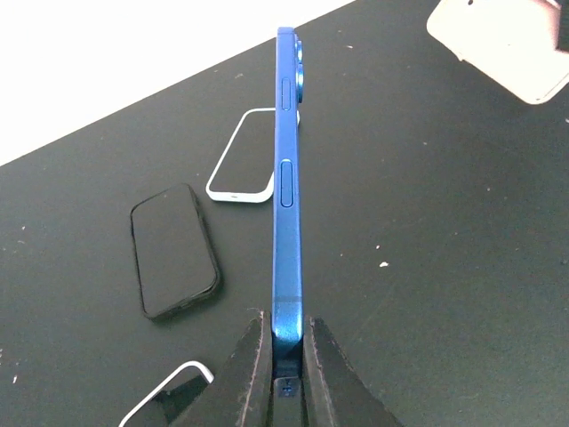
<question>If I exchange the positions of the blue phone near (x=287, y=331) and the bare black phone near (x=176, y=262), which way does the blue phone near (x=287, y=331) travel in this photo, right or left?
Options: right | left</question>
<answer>left</answer>
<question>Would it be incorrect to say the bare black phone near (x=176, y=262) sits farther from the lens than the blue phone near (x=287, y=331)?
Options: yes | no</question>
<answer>no</answer>
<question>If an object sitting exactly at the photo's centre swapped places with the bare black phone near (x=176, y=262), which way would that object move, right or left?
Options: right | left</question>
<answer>left</answer>
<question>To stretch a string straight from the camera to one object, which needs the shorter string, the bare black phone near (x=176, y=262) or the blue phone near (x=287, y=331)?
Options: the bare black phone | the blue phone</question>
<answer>the blue phone</answer>
